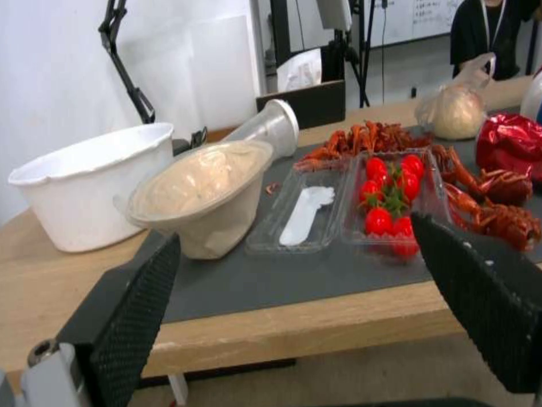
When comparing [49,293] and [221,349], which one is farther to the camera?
[49,293]

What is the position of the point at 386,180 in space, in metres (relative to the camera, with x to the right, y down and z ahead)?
(0.141, -0.021, 0.338)

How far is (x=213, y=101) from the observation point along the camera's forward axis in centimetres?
78.3

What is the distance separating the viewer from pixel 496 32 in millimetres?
1621

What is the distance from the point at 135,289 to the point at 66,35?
930mm

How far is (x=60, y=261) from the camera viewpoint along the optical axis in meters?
0.390

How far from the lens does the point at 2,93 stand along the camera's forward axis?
806 millimetres

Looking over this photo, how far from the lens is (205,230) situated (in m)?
0.279

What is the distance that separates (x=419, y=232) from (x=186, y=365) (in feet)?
0.667

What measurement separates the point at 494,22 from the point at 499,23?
27 mm

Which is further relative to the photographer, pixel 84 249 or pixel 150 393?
pixel 150 393

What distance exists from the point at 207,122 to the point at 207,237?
563 mm

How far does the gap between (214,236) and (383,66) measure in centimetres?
264.9

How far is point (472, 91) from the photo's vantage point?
0.456m

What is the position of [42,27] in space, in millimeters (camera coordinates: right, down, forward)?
(-622, -360, 757)

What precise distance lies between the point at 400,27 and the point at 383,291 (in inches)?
103.28

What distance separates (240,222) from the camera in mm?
315

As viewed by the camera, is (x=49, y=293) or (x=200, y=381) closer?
(x=49, y=293)

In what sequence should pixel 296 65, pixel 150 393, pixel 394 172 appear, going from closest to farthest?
pixel 394 172 → pixel 296 65 → pixel 150 393

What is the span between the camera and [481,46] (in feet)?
5.445

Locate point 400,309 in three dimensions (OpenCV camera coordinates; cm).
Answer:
(10.0, 6.2, 21.3)

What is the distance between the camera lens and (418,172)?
356 millimetres

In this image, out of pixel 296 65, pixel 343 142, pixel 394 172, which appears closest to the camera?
pixel 394 172
